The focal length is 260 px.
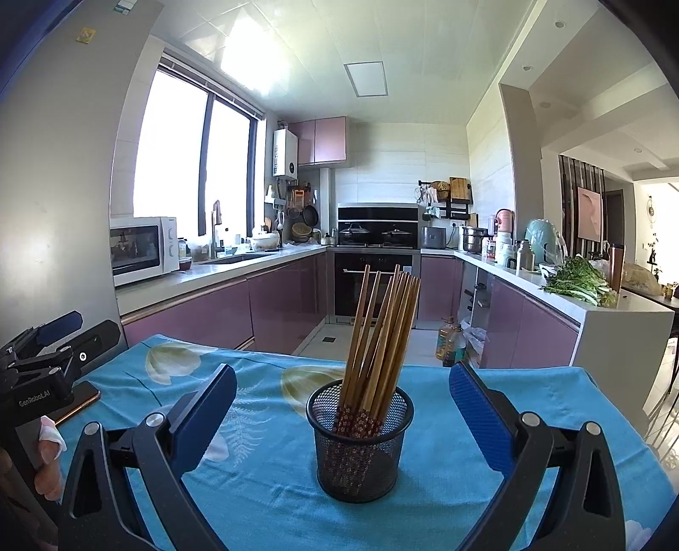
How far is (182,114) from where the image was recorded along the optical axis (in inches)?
47.79

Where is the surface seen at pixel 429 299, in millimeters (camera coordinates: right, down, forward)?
(827, 50, 2330)

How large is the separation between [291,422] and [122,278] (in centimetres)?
81.9

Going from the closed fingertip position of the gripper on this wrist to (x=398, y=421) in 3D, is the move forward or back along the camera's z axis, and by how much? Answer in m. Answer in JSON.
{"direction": "forward", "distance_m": 0.060}

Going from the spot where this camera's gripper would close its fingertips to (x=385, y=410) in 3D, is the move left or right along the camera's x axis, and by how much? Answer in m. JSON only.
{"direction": "right", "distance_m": 0.037}

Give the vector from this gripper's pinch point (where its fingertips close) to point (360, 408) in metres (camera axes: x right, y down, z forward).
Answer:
(0.016, 0.063, 0.081)

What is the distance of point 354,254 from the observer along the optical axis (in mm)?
2393

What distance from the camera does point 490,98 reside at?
1404 millimetres

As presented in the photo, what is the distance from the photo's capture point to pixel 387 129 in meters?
2.514

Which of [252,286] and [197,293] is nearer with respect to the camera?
[197,293]

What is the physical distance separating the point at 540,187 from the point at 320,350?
6.848 ft

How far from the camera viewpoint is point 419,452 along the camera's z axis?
234mm

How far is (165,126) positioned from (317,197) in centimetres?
192.2

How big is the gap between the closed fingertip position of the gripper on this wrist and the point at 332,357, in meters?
1.825

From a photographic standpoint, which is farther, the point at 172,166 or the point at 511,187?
the point at 511,187

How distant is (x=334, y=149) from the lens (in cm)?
244.9

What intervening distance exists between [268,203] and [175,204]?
3.393 feet

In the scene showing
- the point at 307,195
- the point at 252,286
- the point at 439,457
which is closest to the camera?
the point at 439,457

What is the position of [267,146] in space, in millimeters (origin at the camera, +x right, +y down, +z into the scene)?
(-709, -1421, 2159)

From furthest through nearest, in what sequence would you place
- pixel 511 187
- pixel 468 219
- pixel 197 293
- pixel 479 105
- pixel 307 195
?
1. pixel 307 195
2. pixel 468 219
3. pixel 479 105
4. pixel 511 187
5. pixel 197 293

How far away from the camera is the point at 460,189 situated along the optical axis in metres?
2.459

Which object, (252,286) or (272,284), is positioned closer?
(252,286)

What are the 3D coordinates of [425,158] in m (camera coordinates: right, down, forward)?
(0.935, -1.497, 2.510)

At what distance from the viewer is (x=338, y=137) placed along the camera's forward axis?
94.72 inches

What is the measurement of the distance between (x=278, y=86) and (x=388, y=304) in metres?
2.303

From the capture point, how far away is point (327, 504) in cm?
17.8

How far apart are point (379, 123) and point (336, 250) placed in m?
1.633
